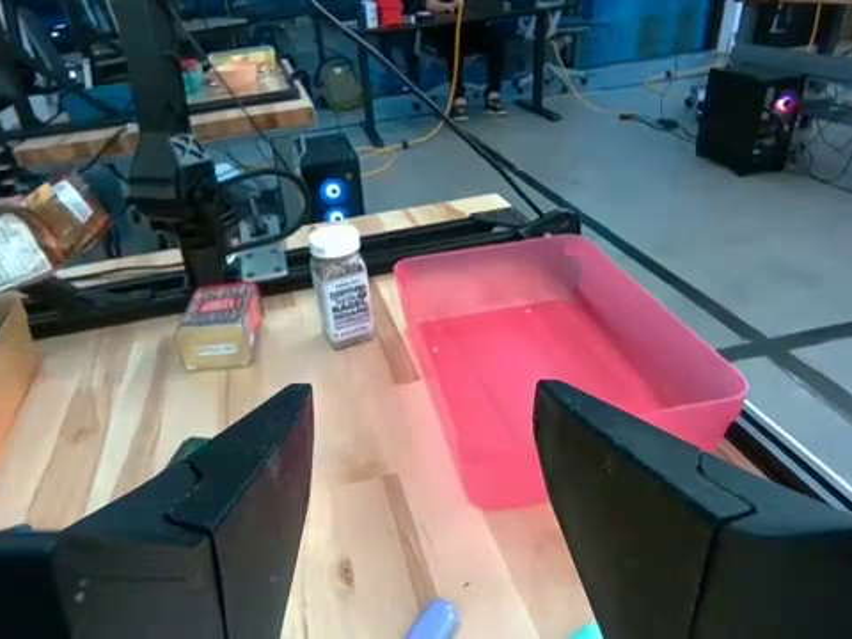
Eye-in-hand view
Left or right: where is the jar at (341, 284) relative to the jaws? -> left
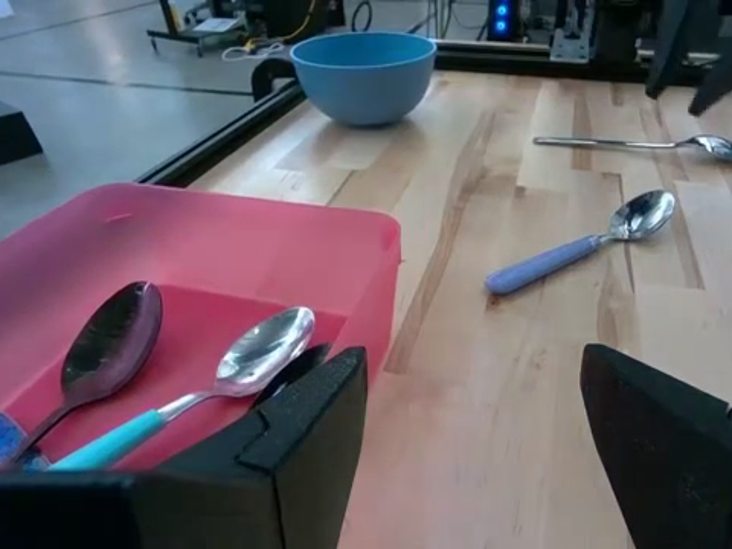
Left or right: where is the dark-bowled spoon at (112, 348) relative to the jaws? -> left
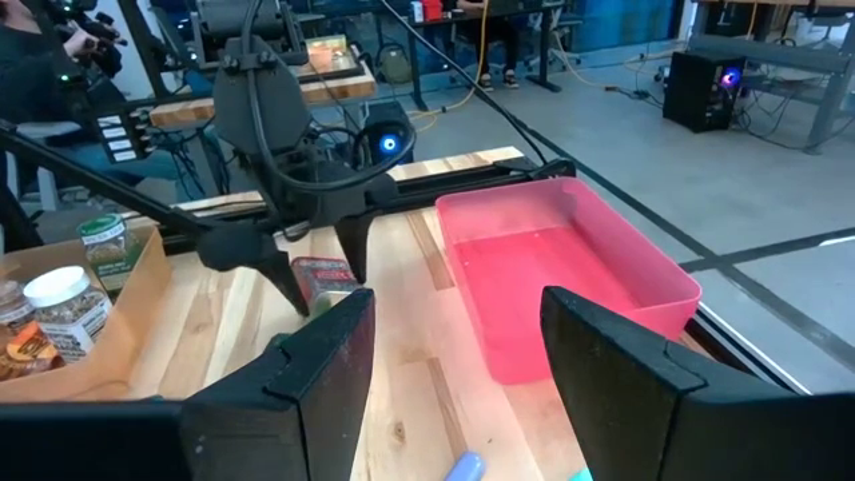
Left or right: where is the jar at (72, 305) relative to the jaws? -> left
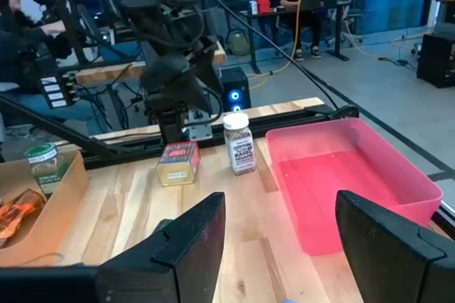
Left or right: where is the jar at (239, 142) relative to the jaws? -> left
